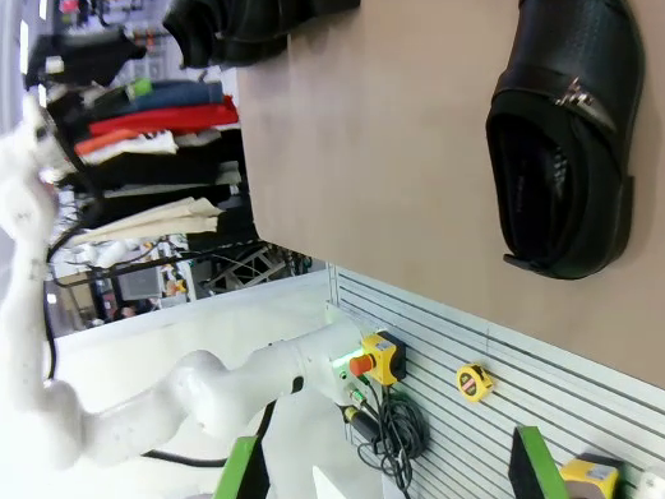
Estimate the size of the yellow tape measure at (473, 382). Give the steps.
Actual span ≈ 6.0 cm
Opposite edges: (459, 368), (485, 394)
Apparent span = √((485 − 459)² + (394 − 368)²) = 37 px
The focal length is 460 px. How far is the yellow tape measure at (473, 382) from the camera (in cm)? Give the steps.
Depth = focal length × actual span / apparent span = 460 × 6.0 / 37 = 74.6 cm
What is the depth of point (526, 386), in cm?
64.3
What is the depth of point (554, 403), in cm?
60.2
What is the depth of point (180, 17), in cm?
48.6
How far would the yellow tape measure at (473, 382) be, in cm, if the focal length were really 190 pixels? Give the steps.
Depth = focal length × actual span / apparent span = 190 × 6.0 / 37 = 30.8 cm
